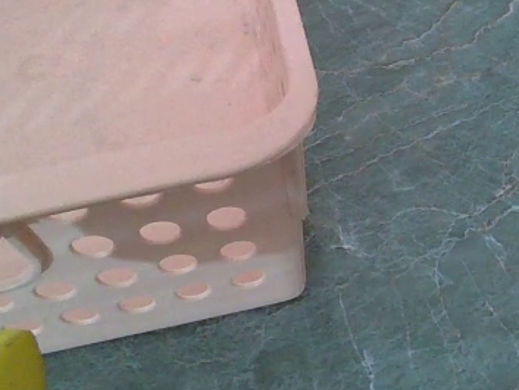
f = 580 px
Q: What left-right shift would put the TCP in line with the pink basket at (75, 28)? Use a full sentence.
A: The left/right gap between the gripper fingers and the pink basket measures 4.6 inches left.
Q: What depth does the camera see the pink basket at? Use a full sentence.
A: The camera sees the pink basket at a depth of 10.4 inches.
